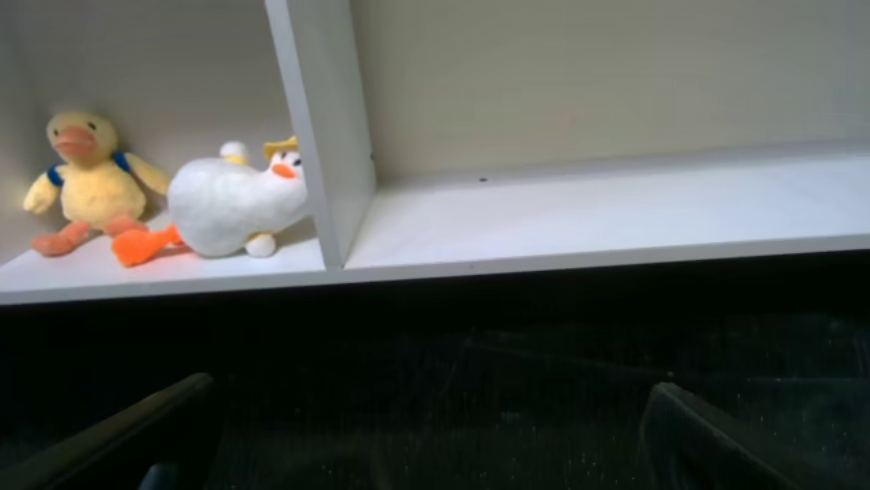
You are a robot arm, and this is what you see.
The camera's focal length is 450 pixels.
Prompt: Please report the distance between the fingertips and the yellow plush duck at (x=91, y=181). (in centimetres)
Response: 44.2

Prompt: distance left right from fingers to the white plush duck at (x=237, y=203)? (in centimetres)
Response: left: 14.9

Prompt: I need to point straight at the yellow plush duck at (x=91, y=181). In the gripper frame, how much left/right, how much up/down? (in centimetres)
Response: left: 31.6, down: 6.2

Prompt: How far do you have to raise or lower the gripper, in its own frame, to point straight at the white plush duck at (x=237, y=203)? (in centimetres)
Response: down: 5.2

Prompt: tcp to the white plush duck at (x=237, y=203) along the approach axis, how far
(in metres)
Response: 0.230

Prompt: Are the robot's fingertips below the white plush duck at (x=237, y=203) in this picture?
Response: yes

